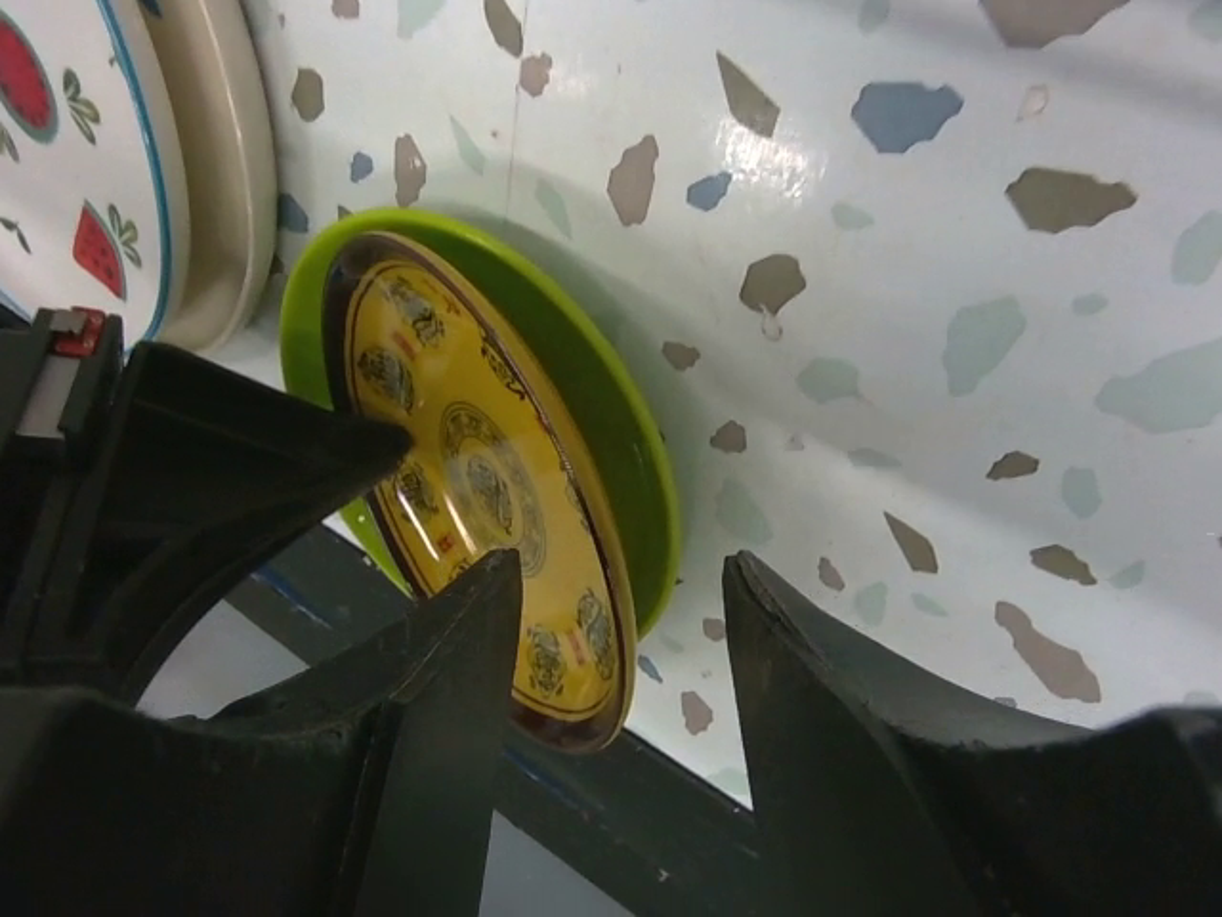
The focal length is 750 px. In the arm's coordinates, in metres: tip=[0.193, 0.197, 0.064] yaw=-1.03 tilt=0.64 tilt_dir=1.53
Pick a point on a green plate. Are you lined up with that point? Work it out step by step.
Green plate: at (604, 402)
Spot straight below the gripper: (738, 444)
Offset right in the picture ≈ -0.025 m
Offset up in the picture ≈ 0.014 m
Picture right, in the arm's axes = (cos(yaw), sin(yaw)) = (cos(-1.03), sin(-1.03)) = (0.515, -0.857)
Picture up, in the arm's axes = (-sin(yaw), cos(yaw)) = (0.857, 0.515)
Move = offset right × picture right + offset up × picture up = -0.025 × (0.515, -0.857) + 0.014 × (0.857, 0.515) = (-0.001, 0.029) m
Target = tip + move = (0.193, 0.197) + (-0.001, 0.029) = (0.192, 0.226) m
Distance to move = √((-0.001)² + 0.029²) = 0.029 m
Lined up (within 0.02 m)? 0.029 ≥ 0.02, so no
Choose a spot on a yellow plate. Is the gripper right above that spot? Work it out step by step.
Yellow plate: at (422, 354)
Spot straight below the gripper: (738, 444)
Offset right in the picture ≈ -0.089 m
Offset up in the picture ≈ 0.011 m
Picture right, in the arm's axes = (cos(yaw), sin(yaw)) = (cos(-1.03), sin(-1.03)) = (0.515, -0.857)
Picture up, in the arm's axes = (-sin(yaw), cos(yaw)) = (0.857, 0.515)
Move = offset right × picture right + offset up × picture up = -0.089 × (0.515, -0.857) + 0.011 × (0.857, 0.515) = (-0.036, 0.082) m
Target = tip + move = (0.193, 0.197) + (-0.036, 0.082) = (0.157, 0.279) m
Distance to move = √((-0.036)² + 0.082²) = 0.090 m
Lined up (within 0.02 m)? 0.090 ≥ 0.02, so no
